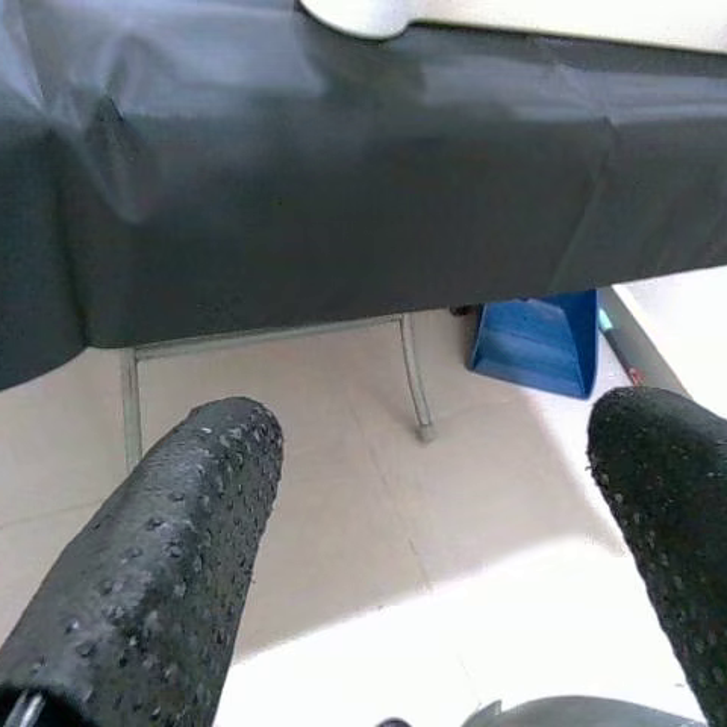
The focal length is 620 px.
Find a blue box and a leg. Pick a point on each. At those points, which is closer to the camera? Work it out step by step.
Blue box: pixel (561, 340), depth: about 112.1 cm
Leg: pixel (426, 427), depth: about 101.9 cm
Comparison: 101.9 < 112.1
Closer: leg
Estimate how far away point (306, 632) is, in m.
0.805
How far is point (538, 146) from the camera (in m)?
0.295
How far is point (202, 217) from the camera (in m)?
0.248
